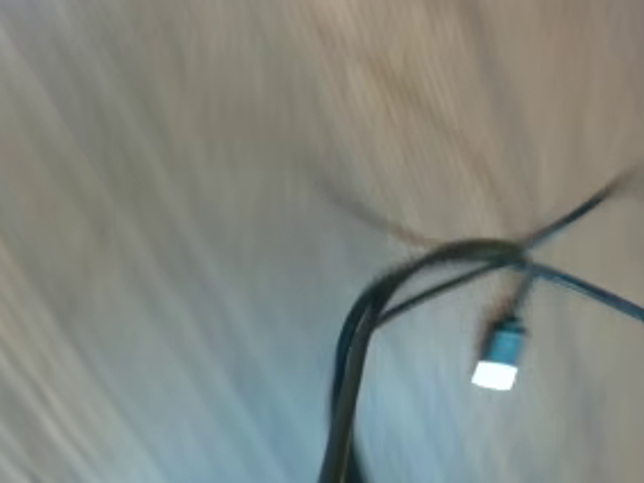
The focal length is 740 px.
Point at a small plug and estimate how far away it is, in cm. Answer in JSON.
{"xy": [493, 375], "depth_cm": 31.9}
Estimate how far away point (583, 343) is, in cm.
31.8
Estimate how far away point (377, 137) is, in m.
0.260
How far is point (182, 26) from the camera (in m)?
0.233
